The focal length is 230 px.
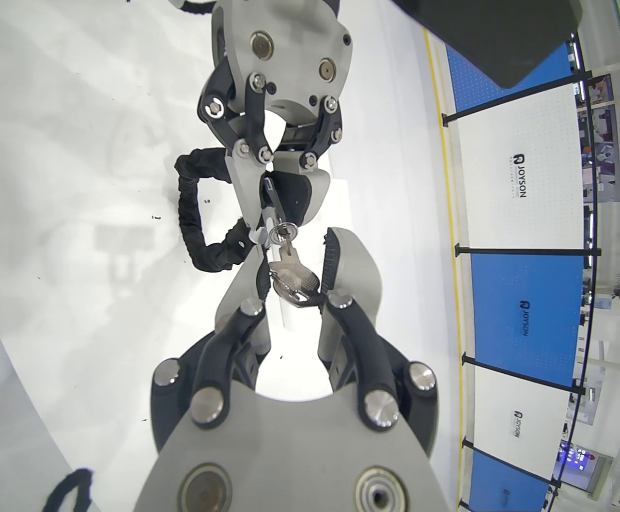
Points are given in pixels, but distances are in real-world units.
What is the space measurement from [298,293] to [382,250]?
174.7 centimetres

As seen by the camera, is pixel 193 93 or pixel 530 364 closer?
pixel 193 93

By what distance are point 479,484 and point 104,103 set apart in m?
5.685

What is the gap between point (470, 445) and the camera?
3.127 meters

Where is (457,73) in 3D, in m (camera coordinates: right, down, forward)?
(1.731, -1.895, 2.295)

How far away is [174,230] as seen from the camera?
1.187 ft

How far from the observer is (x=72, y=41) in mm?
269

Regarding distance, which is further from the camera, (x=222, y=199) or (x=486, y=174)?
(x=486, y=174)

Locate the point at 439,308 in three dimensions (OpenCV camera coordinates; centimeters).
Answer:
(150.0, 64.2, 238.9)

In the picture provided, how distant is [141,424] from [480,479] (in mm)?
5263

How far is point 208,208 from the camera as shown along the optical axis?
392 mm

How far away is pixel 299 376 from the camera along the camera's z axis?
1.708 feet

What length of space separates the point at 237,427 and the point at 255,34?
0.515ft

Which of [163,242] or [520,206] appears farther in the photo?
[520,206]

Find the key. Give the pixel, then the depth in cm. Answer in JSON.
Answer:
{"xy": [292, 281], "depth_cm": 11.5}

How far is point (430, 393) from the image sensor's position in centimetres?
6.4

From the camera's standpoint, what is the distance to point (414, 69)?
6.697ft

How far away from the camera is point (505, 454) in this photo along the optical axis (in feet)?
8.948
